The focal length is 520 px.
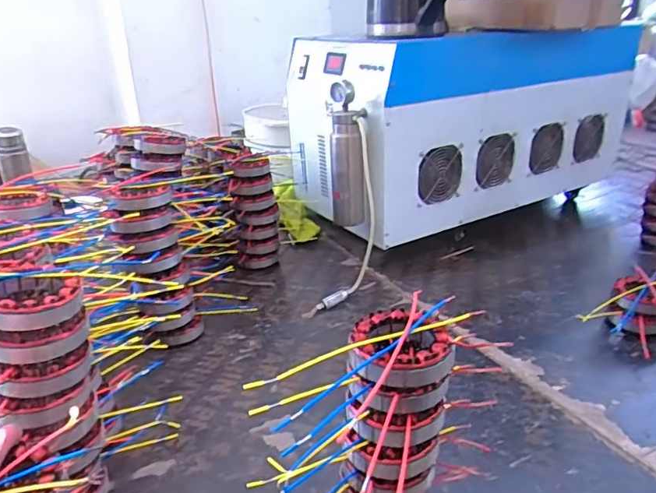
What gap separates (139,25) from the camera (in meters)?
1.41

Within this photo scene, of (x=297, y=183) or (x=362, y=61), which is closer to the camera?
(x=362, y=61)

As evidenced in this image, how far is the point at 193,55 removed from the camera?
4.750 feet

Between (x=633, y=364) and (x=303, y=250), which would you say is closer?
(x=633, y=364)

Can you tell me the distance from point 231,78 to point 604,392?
1440 mm

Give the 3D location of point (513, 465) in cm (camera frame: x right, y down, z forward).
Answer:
(20.7, 24.4, 58.4)

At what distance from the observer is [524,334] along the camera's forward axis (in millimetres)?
802

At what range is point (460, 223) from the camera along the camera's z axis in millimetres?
1092

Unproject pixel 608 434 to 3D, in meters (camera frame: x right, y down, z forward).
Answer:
(0.330, 0.222, 0.614)

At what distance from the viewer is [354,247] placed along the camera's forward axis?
1.08 meters

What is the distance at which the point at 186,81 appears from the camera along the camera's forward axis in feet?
4.79

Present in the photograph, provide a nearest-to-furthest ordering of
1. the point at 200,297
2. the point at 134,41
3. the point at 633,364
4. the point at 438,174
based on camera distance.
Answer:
the point at 633,364, the point at 200,297, the point at 438,174, the point at 134,41

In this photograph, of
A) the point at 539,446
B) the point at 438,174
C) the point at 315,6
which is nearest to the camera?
the point at 539,446

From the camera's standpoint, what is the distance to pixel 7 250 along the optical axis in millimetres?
550

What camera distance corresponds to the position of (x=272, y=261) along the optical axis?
1.04 metres

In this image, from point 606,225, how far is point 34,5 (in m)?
1.78

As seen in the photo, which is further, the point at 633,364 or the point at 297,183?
the point at 297,183

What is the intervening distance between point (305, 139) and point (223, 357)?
56.1 centimetres

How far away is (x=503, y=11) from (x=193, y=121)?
86.4cm

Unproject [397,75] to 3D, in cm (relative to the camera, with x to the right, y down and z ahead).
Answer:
(19.7, -48.5, 147.6)

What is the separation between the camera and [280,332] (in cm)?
84.8

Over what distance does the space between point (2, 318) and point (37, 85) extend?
161.1 cm

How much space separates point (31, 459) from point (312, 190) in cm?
85.3
